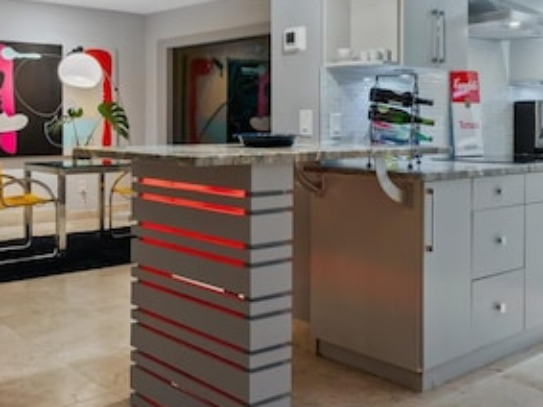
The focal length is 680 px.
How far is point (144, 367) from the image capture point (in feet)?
8.93

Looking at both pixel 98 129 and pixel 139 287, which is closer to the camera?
pixel 139 287

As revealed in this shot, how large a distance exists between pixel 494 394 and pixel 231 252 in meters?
1.41

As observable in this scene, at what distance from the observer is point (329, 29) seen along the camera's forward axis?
3.41 meters

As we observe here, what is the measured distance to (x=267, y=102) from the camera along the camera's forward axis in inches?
294

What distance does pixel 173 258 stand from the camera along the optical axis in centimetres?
253

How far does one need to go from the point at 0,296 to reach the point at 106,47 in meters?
4.47

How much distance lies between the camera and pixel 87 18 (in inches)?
313

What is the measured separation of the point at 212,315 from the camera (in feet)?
7.81

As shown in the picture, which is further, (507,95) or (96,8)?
(96,8)

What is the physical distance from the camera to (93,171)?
566cm

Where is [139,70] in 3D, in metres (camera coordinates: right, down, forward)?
(-1.68, -1.70, 8.49)

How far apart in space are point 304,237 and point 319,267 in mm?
373

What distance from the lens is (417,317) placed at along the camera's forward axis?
289 centimetres

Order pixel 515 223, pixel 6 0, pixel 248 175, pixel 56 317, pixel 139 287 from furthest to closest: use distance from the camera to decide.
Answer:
1. pixel 6 0
2. pixel 56 317
3. pixel 515 223
4. pixel 139 287
5. pixel 248 175

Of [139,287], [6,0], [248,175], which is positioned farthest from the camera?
[6,0]

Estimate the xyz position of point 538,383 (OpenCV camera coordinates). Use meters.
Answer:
(1.16, 0.77, 3.11)

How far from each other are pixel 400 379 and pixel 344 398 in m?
0.29

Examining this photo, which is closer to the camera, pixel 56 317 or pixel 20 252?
pixel 56 317

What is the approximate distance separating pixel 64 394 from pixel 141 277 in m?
0.65

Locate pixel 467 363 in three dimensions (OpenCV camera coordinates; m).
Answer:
(0.88, 0.71, 3.19)

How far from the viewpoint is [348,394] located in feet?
9.64

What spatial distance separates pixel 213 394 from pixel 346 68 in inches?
70.4
